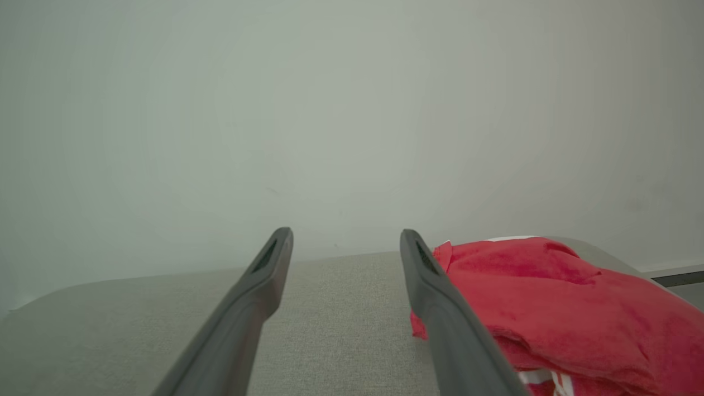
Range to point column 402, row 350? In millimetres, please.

Maybe 260 mm.

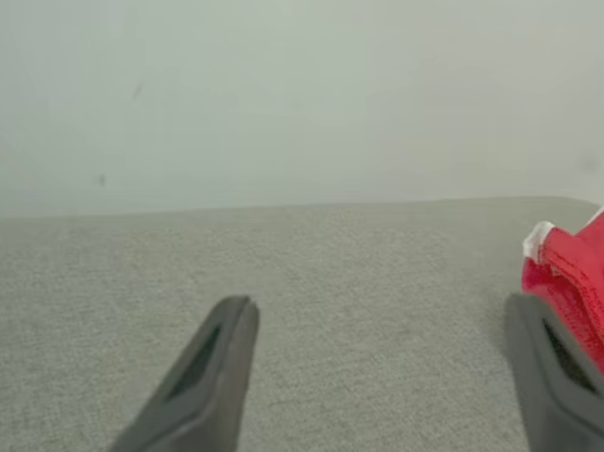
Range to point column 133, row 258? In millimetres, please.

Maybe 309 mm.

